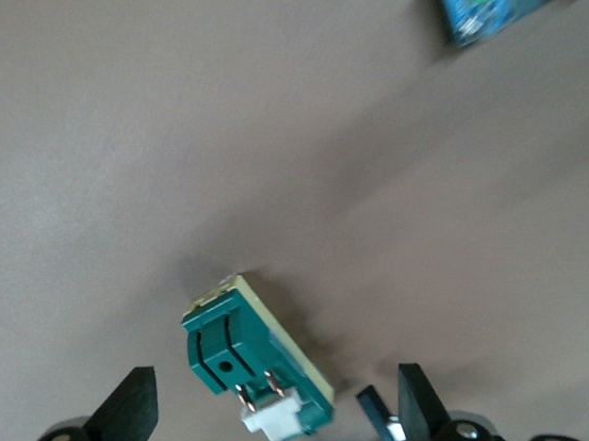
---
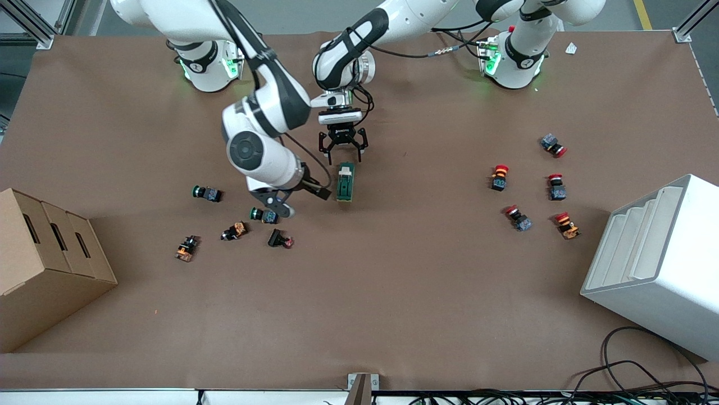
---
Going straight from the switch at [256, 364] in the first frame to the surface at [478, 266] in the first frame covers 152 mm.
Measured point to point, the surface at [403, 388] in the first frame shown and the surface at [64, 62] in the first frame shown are 235 mm apart.
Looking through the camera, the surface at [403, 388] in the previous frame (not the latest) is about 140 mm away.
